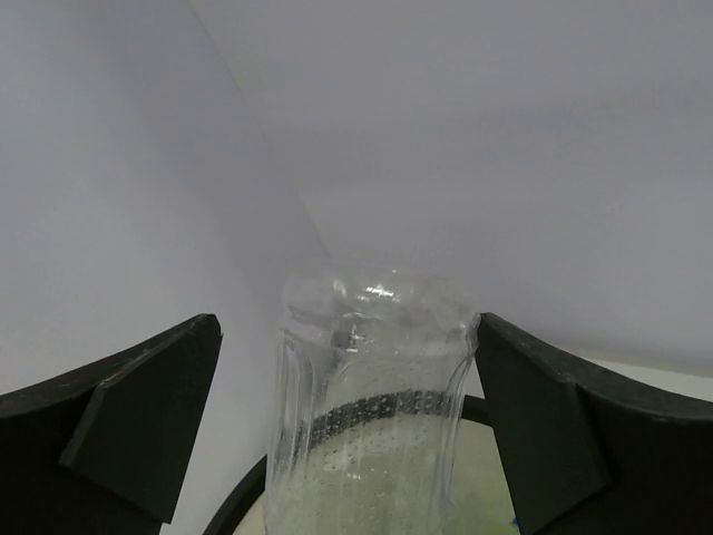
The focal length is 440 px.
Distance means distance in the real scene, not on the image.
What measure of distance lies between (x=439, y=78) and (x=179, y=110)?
23.3 centimetres

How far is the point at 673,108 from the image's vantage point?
271 mm

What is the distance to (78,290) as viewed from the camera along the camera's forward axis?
1.106 ft

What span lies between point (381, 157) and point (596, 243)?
0.666ft

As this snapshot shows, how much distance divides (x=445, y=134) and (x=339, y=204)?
0.516ft

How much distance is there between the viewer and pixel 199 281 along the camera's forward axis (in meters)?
0.425

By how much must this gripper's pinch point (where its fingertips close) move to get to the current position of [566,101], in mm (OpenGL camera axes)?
(148, 134, -148)

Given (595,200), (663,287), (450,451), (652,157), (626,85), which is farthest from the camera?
(663,287)

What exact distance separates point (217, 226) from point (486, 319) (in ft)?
1.177

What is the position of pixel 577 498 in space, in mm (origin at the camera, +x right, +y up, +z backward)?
(39, -41, -78)

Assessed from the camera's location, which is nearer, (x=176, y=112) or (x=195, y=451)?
(x=176, y=112)

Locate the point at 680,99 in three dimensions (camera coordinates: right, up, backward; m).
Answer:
(0.198, 0.107, -0.266)

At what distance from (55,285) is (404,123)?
0.993 feet

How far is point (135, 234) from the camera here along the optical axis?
0.370m

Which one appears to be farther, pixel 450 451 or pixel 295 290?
pixel 295 290

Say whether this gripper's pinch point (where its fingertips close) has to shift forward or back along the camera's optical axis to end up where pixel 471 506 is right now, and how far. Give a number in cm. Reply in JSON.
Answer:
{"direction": "forward", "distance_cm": 5.2}

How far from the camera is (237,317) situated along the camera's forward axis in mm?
467

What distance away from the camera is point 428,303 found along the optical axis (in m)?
0.504

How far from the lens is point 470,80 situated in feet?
1.038

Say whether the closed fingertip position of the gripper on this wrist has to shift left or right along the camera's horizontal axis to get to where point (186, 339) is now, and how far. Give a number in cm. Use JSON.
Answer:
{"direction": "left", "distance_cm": 4.3}

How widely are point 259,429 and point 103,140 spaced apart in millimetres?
340

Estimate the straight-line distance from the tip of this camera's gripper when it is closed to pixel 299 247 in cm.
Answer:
39.3

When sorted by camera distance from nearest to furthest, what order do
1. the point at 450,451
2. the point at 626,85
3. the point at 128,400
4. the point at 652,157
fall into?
the point at 128,400
the point at 450,451
the point at 626,85
the point at 652,157

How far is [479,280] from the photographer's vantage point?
0.468 metres

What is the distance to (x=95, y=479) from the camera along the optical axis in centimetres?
8.0

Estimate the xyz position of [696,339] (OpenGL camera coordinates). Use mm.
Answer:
(308, -60, -394)

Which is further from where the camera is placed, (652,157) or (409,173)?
(409,173)
